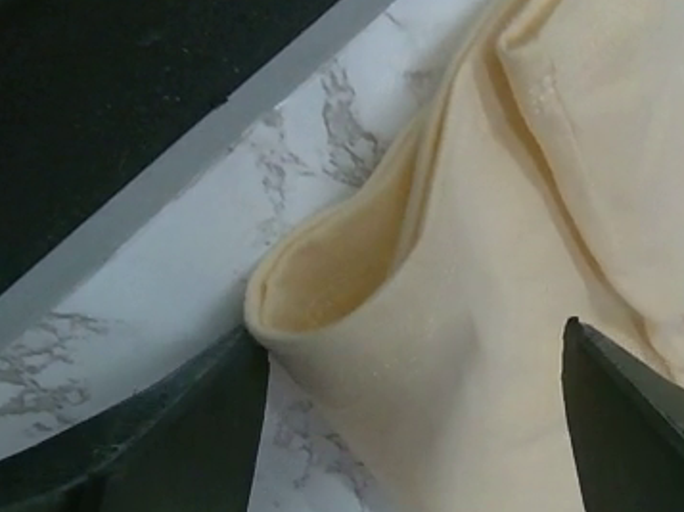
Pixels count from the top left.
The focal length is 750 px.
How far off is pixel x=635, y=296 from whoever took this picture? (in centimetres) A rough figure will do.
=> around 20 centimetres
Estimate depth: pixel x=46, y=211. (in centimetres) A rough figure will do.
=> around 13 centimetres
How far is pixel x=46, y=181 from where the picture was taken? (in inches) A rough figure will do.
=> around 5 inches
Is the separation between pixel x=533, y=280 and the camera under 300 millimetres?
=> yes
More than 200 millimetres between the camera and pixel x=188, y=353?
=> no
